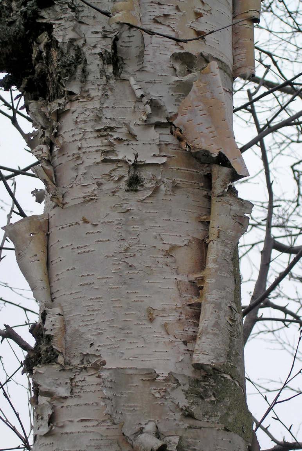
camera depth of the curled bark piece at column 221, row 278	4.0ft
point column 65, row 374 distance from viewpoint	3.8ft
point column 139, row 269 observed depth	3.9ft
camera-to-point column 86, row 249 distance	4.0ft
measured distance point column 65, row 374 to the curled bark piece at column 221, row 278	0.9ft
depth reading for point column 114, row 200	4.0ft
